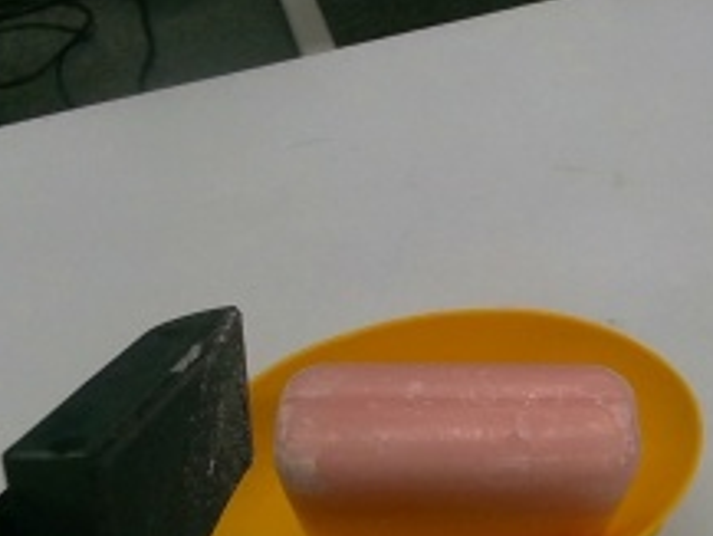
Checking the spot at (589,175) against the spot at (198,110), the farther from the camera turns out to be the spot at (198,110).
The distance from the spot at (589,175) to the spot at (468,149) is 2.1 inches.
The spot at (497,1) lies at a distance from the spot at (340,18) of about 13.5 inches.
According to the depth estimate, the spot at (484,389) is 5.8 inches from the camera.
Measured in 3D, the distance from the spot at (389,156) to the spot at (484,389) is 6.8 inches.
